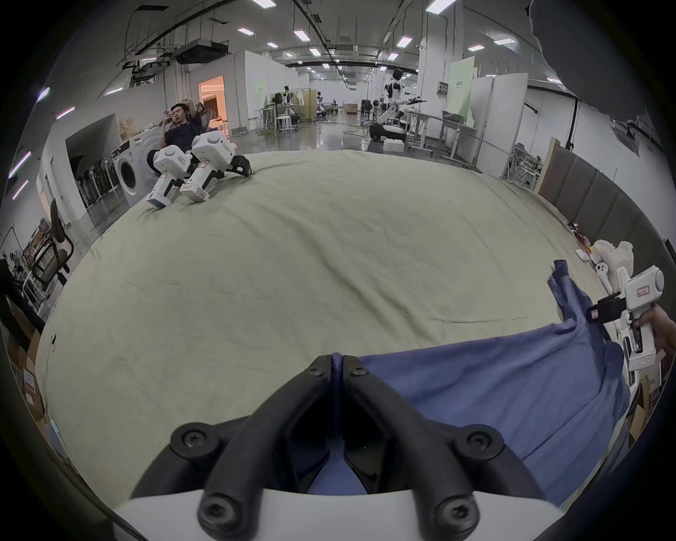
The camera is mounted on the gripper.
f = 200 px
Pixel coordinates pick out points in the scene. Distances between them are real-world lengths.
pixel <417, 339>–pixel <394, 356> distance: 5 cm
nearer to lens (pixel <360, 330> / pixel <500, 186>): pixel <360, 330>
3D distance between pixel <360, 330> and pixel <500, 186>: 92 cm
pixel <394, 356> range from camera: 16 cm
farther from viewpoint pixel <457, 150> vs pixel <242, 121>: pixel <242, 121>
